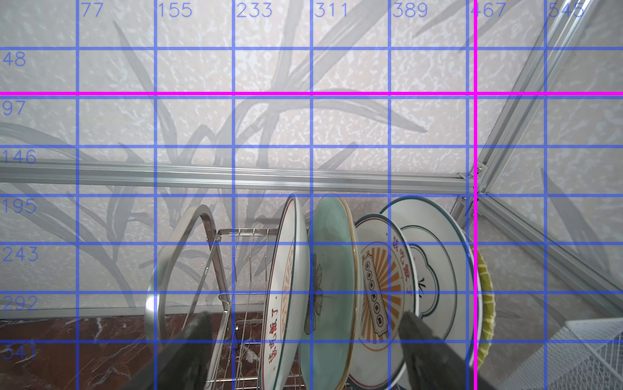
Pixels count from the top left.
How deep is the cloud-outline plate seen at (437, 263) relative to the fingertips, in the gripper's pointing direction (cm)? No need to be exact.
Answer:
12 centimeters.
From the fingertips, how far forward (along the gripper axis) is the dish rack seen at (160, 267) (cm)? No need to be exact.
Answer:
9 centimeters.
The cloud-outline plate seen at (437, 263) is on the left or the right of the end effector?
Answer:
Right.
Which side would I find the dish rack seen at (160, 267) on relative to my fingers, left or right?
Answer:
Left.
